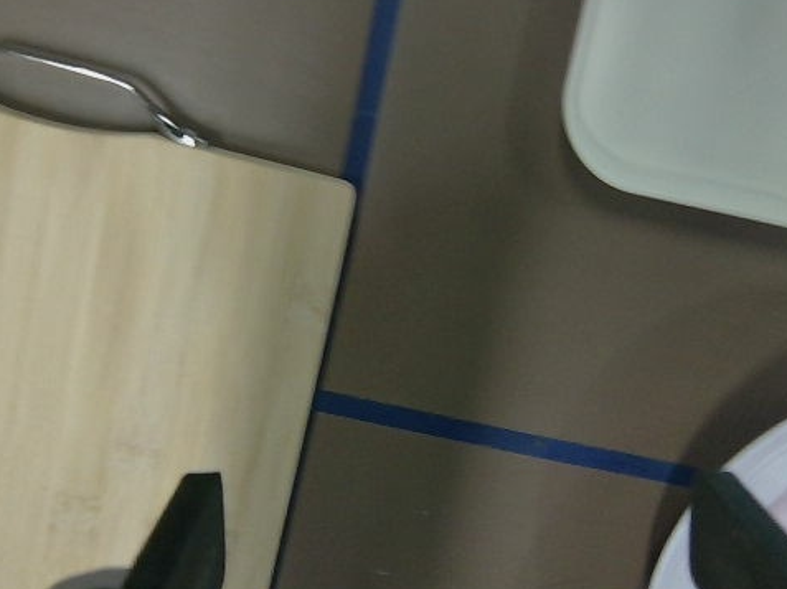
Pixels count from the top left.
Along the gripper's pointing direction, how far is the fingertip plane from the board seen at 75,365? Use a full sentence.
The along-axis distance from the fingertips to the board seen at 75,365 works out to 0.158 m.

Is the board seen at 75,365 on the left or right of the gripper as seen in the photo? Use a full sentence.
In the photo, the board seen at 75,365 is found to the left of the gripper.

